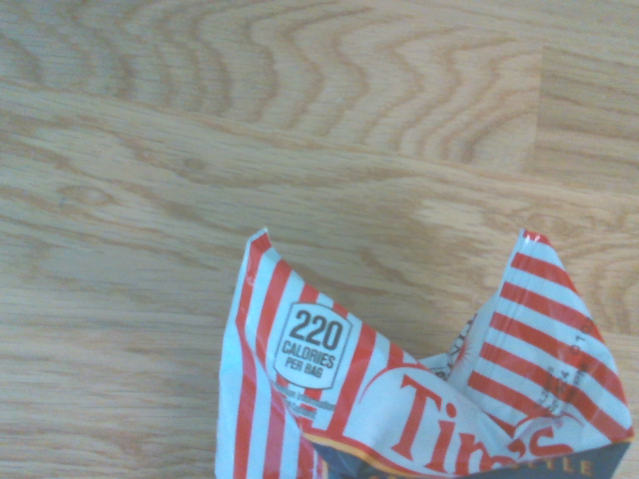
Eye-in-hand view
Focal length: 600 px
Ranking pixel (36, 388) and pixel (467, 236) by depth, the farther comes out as pixel (467, 236).
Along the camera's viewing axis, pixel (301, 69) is twenty centimetres out.
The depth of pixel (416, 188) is twenty centimetres.
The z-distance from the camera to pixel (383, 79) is twenty centimetres.
